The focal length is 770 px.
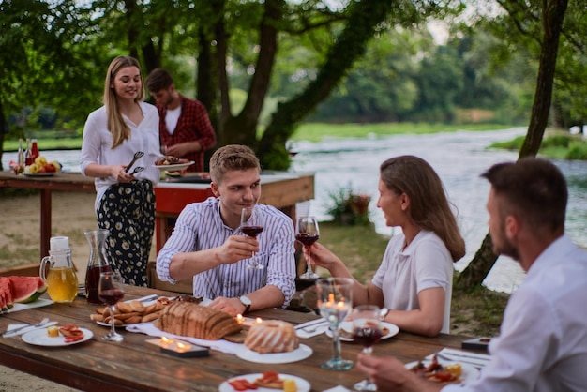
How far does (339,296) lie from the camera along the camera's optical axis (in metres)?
2.32

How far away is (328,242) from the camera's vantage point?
430 inches

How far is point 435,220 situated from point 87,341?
4.62ft

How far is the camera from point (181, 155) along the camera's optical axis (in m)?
7.18

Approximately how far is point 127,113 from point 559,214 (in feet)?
12.8

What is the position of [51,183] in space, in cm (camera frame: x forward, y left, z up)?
(646, 204, 11)

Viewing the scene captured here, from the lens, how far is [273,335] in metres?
2.53

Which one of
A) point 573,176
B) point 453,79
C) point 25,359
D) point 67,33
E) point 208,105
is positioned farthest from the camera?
point 453,79

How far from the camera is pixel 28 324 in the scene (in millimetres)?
2996

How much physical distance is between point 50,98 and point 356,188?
8322 mm

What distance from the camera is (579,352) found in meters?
1.93

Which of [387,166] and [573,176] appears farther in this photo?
[573,176]

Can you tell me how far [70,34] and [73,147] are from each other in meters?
3.37

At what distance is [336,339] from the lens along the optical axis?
2365 mm

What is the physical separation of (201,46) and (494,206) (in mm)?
12271

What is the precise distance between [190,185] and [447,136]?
44941 millimetres

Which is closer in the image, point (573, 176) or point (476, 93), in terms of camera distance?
point (573, 176)

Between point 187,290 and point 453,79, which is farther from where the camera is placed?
point 453,79

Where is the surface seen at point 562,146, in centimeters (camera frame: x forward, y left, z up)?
(3147, -1101, 202)

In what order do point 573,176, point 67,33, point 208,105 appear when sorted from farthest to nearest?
point 573,176, point 208,105, point 67,33

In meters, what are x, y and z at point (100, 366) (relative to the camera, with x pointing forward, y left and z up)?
(2.43, 0.61, -0.54)

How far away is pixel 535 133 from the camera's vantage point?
670cm

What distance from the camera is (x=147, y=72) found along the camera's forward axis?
13742 mm
